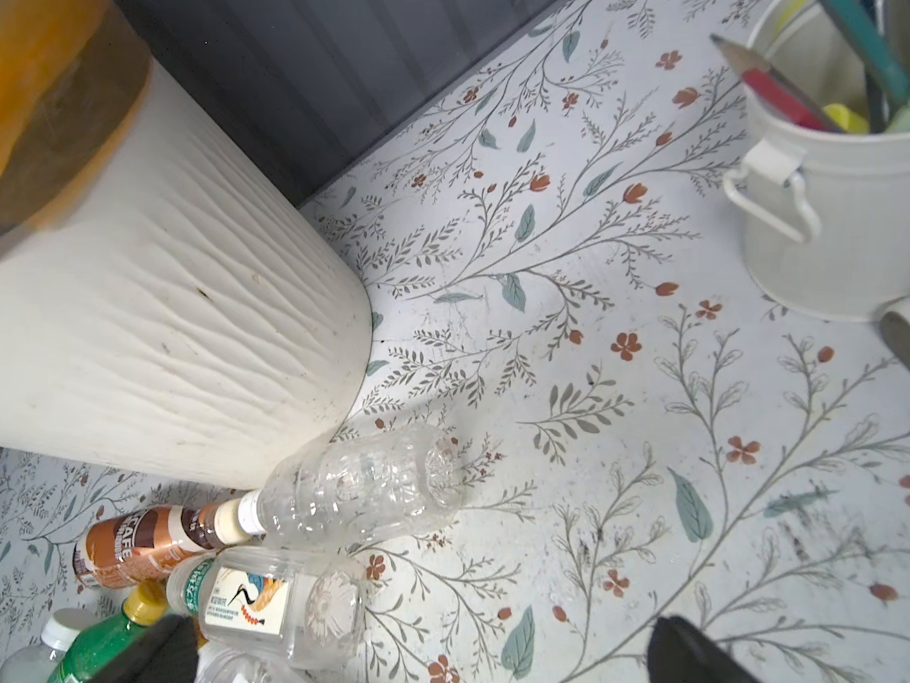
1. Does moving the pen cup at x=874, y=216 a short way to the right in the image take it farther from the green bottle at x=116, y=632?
Yes
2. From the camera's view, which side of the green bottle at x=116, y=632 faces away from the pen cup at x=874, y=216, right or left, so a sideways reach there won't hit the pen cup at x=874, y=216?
Left
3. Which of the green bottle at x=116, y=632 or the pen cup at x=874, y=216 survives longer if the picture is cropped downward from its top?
The green bottle
